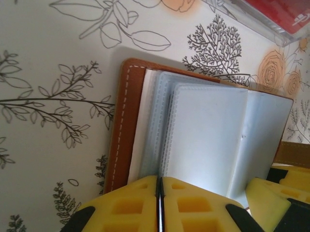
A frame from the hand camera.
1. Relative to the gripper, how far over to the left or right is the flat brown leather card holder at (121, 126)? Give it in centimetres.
left: 1.6 cm
